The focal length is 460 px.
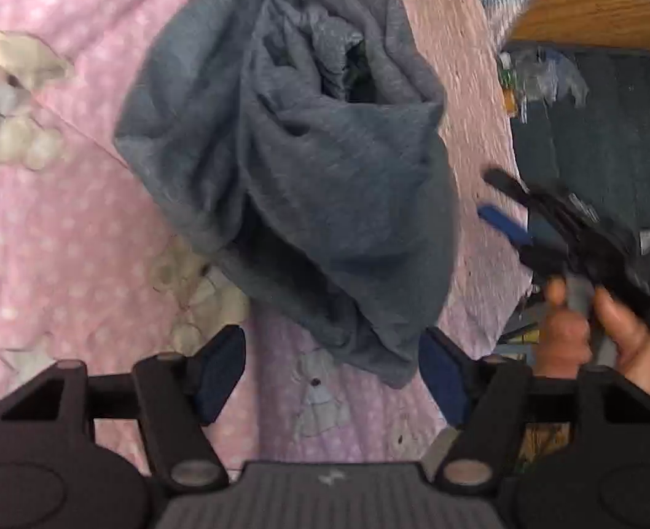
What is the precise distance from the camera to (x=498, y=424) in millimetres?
74

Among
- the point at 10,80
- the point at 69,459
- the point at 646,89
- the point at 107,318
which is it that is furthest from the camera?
the point at 646,89

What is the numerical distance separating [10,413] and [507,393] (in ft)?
0.328

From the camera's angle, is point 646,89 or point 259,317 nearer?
point 259,317

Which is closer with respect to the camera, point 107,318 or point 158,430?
point 158,430

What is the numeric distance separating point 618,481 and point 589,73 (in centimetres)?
217.3

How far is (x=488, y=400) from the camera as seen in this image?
8.3 cm

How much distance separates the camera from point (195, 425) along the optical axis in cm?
7.5

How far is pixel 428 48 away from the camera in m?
0.544

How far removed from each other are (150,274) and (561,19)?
1.718 metres

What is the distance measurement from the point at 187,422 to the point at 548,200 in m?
0.353

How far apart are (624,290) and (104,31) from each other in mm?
381

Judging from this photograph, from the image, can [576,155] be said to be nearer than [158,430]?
No

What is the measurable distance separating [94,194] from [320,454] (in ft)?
0.673

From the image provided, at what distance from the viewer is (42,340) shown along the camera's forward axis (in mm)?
138

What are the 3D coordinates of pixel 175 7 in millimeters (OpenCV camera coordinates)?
(-75, -126, 193)

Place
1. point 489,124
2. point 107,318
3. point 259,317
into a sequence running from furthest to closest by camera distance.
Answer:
point 489,124 → point 259,317 → point 107,318

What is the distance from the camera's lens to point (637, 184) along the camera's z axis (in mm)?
1833

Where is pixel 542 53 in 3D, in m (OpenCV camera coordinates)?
(0.886, -0.841, 1.568)

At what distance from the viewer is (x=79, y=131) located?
0.150 meters

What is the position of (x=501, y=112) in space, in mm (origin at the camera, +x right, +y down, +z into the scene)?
(378, -322, 894)

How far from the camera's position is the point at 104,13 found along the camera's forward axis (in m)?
0.160

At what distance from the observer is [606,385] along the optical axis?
0.267ft
